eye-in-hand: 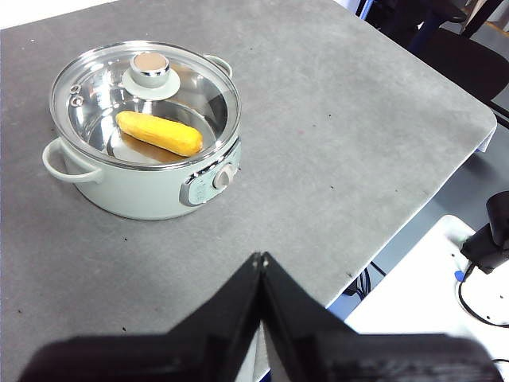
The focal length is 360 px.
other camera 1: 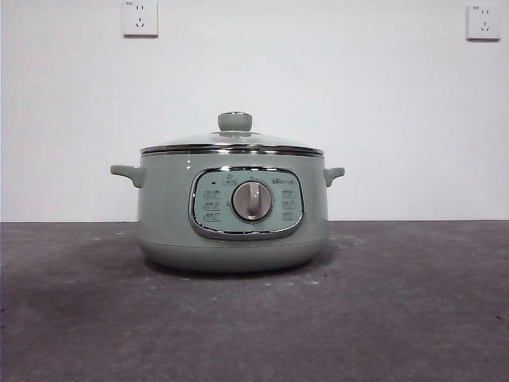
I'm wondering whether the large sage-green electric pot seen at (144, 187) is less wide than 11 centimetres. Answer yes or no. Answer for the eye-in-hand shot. no
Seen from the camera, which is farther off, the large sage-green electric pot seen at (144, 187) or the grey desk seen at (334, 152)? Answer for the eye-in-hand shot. the grey desk
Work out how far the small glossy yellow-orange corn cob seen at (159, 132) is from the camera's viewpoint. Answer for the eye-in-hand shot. 52.5 centimetres
